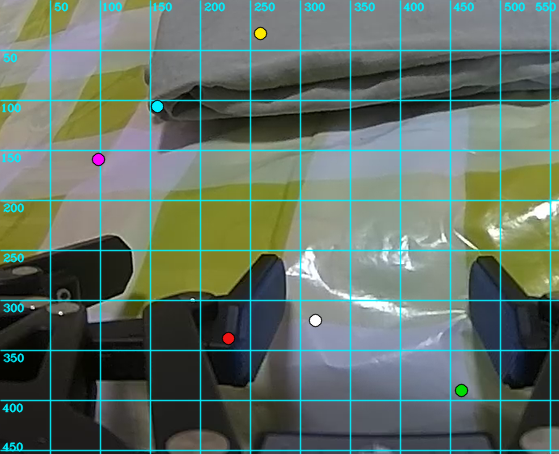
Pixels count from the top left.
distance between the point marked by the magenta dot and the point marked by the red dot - 8.3 inches
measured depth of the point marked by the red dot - 3.8 inches
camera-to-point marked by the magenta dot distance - 11.2 inches
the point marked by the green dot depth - 6.1 inches
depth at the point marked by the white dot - 6.9 inches
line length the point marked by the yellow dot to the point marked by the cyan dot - 2.2 inches
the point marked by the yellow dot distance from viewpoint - 10.0 inches
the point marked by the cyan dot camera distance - 10.2 inches
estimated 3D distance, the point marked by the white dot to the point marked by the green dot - 1.9 inches
